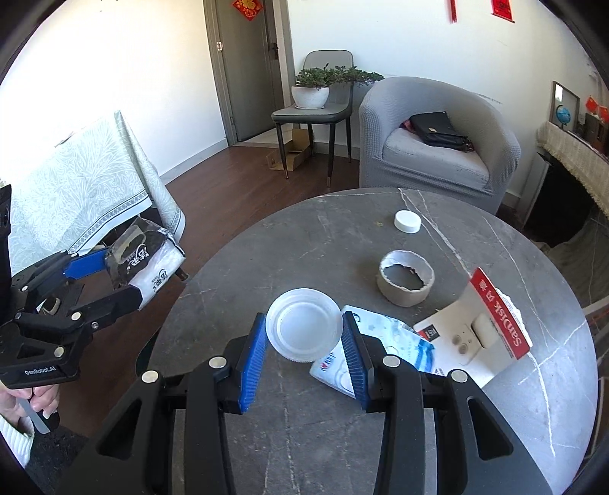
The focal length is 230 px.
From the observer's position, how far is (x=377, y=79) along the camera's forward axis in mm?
973

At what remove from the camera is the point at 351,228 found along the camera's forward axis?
0.250 metres

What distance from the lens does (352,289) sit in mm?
195

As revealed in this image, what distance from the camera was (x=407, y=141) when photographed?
0.871 metres

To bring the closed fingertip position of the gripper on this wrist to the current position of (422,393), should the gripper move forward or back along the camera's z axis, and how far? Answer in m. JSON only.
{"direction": "back", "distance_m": 0.066}

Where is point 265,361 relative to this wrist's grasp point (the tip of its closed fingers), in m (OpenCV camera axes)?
(-0.029, 0.039, 0.027)

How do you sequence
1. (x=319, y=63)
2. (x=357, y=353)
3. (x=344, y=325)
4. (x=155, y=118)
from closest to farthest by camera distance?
(x=357, y=353), (x=344, y=325), (x=319, y=63), (x=155, y=118)

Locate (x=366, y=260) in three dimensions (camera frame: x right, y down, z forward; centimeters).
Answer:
(5.9, 0.4, 21.6)

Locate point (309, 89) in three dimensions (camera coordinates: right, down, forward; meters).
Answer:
(0.029, -0.914, 1.039)

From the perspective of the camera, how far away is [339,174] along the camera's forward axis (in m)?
1.423

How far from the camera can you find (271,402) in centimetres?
13.4

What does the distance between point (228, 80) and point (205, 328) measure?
94.66 inches

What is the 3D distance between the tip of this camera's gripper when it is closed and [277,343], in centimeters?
2.3

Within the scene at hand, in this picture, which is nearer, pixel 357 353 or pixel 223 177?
pixel 357 353

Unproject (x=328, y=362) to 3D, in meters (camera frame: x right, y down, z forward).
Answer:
(0.015, 0.066, 0.135)

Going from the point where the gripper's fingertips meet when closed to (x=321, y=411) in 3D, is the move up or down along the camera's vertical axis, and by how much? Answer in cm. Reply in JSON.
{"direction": "down", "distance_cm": 6.4}

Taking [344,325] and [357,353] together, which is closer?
[357,353]

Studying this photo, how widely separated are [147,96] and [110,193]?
1502mm

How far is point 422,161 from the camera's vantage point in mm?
796

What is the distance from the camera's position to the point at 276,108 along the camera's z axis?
7.616ft

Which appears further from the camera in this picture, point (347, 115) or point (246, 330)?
point (347, 115)

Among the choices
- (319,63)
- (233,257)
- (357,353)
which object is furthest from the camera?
(319,63)

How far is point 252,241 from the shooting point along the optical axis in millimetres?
247

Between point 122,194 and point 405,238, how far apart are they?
615 millimetres

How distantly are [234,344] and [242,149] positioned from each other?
2235 millimetres

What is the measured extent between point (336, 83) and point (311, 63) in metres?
0.251

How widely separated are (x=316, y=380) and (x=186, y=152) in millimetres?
2166
